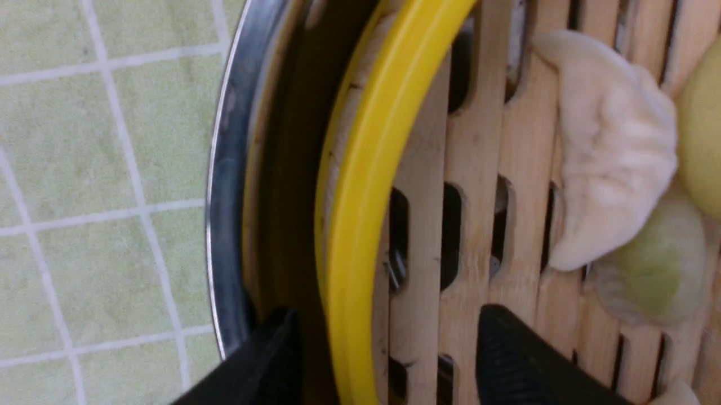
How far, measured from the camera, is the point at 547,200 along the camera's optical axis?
12.8 centimetres

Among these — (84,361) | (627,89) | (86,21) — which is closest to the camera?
(627,89)

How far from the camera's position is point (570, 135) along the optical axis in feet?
0.393

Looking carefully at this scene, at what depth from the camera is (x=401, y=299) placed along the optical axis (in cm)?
13.0

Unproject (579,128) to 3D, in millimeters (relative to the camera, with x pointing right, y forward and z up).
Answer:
(48, 118, 19)

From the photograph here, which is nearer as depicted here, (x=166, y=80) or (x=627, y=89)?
(x=627, y=89)

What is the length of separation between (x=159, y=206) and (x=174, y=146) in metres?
0.022

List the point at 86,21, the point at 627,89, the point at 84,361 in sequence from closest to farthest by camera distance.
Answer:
1. the point at 627,89
2. the point at 86,21
3. the point at 84,361

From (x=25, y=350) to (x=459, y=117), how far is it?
0.179m

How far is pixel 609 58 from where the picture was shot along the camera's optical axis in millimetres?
114

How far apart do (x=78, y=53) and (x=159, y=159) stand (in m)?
0.039

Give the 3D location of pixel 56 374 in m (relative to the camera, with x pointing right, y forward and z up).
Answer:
(-0.118, 0.192, -0.061)

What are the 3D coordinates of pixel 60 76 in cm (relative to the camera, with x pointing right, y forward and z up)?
(-9.7, 16.1, 4.2)

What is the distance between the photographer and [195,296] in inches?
7.31

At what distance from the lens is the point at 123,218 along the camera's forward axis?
17.6 cm

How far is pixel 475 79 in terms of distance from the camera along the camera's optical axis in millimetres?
118

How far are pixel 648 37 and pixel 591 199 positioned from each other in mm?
42

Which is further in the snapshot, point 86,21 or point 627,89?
point 86,21

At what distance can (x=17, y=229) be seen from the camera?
0.576 feet

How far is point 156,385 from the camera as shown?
195 mm

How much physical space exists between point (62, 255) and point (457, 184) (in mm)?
141

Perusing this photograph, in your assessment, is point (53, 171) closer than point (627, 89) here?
No
